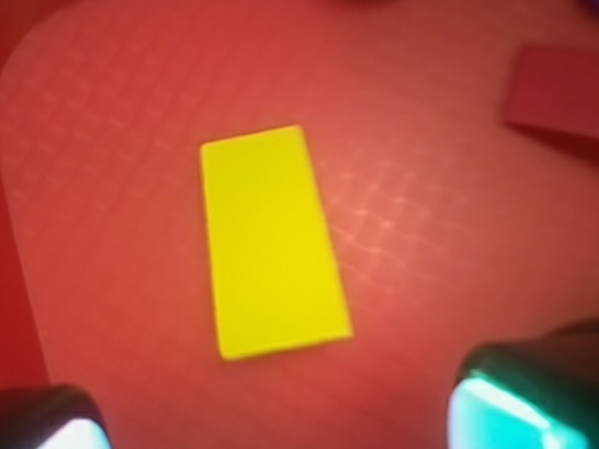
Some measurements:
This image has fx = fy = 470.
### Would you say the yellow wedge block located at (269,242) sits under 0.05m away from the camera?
Nope

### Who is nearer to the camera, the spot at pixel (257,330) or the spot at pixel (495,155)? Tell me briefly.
Looks like the spot at pixel (257,330).

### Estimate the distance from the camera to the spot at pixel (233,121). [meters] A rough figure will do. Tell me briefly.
The camera is 0.14m from the spot at pixel (233,121).

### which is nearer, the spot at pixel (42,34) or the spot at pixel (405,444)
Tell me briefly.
The spot at pixel (405,444) is closest.

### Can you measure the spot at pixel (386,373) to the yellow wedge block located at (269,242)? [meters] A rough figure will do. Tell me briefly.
Best guess: 0.05m.

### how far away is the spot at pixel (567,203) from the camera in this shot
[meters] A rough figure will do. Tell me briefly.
Estimated at 0.13m.

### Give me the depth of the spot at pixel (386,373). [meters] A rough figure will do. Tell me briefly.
Close to 0.12m.

